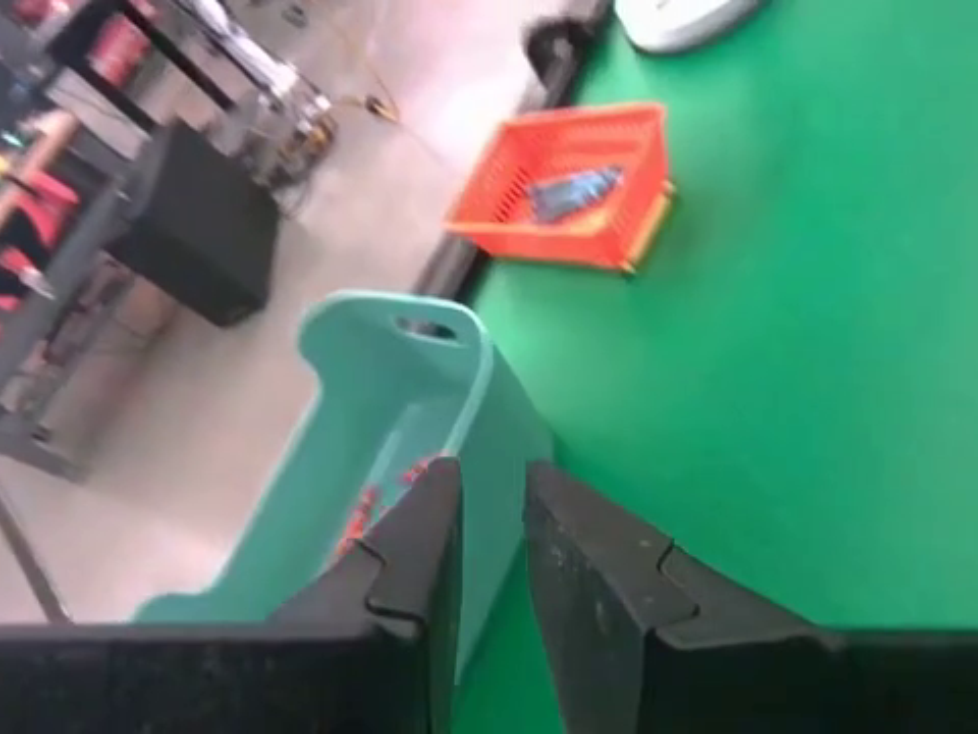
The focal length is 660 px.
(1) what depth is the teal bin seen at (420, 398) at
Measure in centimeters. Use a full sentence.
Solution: The teal bin seen at (420, 398) has a depth from the camera of 50.1 centimeters.
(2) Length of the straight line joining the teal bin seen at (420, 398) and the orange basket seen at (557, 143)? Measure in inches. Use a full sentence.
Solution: The estimated distance from the orange basket seen at (557, 143) to the teal bin seen at (420, 398) is 9.2 inches.
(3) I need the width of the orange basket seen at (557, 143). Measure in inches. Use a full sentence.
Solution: Measured across, the orange basket seen at (557, 143) comes to 6.2 inches.
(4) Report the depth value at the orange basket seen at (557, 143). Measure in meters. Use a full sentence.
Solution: In camera coordinates, the orange basket seen at (557, 143) has a depth of 0.532 meters.
